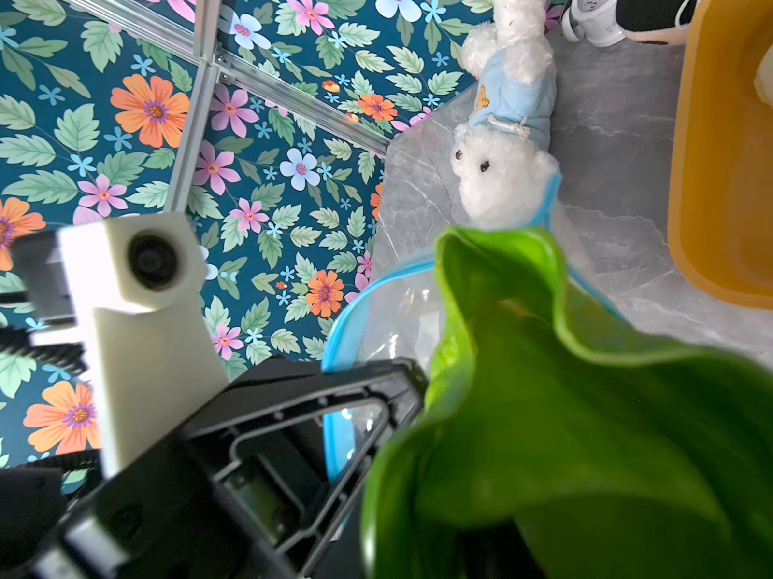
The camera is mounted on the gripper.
**For the white teddy bear, what's the left/right correction for the gripper?**
right 9 cm

**Compute the left/right, up/down and forward/back components of the move to the yellow plastic tray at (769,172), in the hand frame.**
right 27 cm, up 5 cm, forward 20 cm

**how far is the white teddy bear in front of gripper along the direction its pointing**
about 32 cm

**Compute the up-down displacement of the white teddy bear from the gripper's pointing axis in the gripper's own frame.**
up 3 cm

